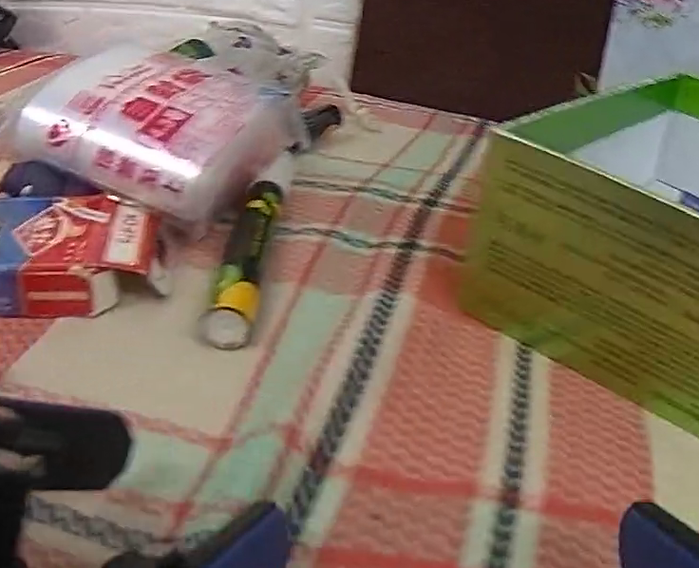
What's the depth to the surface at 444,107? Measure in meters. Approximately 0.487 m.
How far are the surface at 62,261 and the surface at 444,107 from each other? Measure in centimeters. Approximately 32.9 cm.
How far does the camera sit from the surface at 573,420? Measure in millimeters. Approximately 202 mm.
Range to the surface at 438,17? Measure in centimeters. Approximately 46.1 cm.
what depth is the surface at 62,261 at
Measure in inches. Approximately 8.9 in.
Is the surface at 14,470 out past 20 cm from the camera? No.
